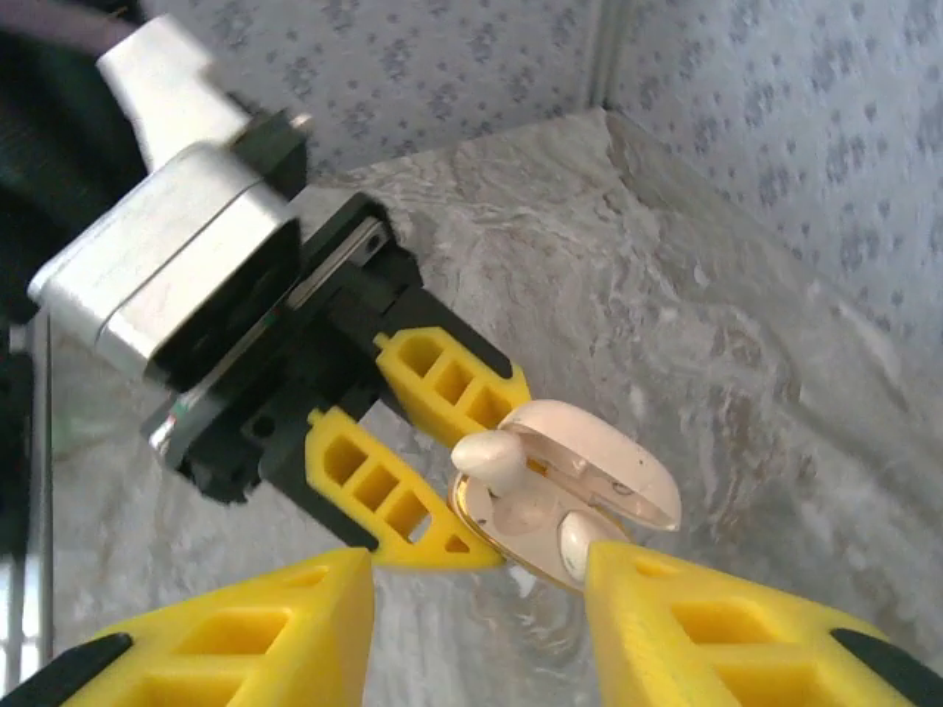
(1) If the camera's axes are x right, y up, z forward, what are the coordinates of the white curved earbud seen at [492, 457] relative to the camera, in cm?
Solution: 0.5, -2.8, 15.2
